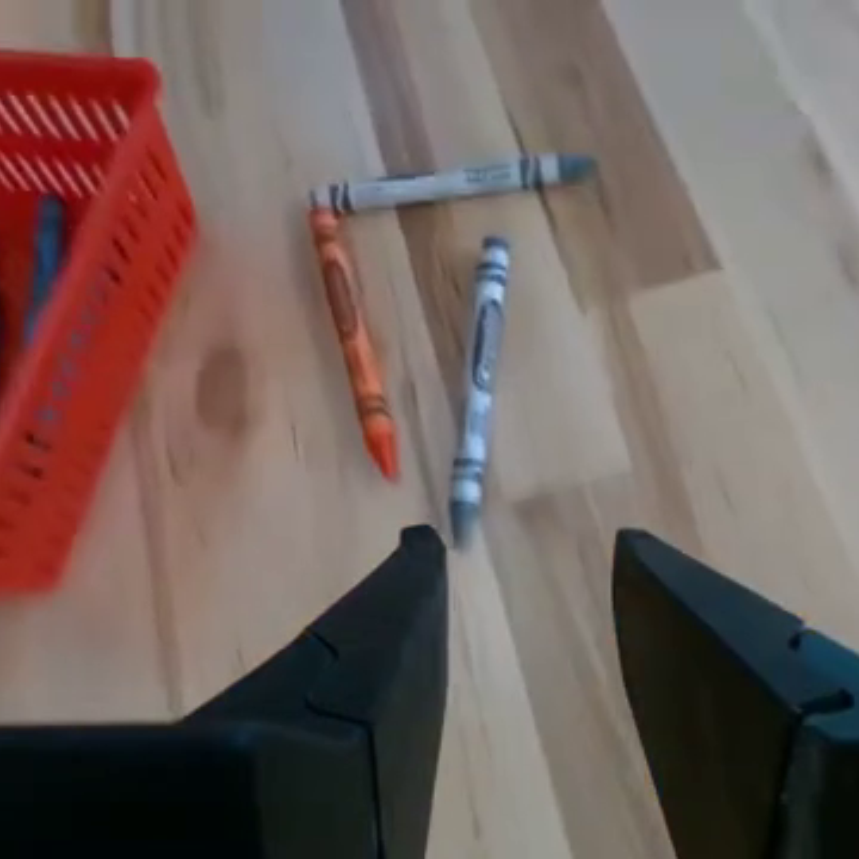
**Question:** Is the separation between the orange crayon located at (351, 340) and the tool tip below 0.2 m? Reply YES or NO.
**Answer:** YES

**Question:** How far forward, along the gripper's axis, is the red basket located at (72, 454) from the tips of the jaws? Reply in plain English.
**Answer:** 0.098 m forward.

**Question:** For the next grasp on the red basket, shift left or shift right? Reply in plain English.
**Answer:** Should be left.

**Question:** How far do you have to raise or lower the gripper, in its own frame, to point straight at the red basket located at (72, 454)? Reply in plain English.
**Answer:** Move 0.024 m down.

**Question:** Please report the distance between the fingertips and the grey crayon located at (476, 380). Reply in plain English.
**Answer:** About 0.113 m straight-line.

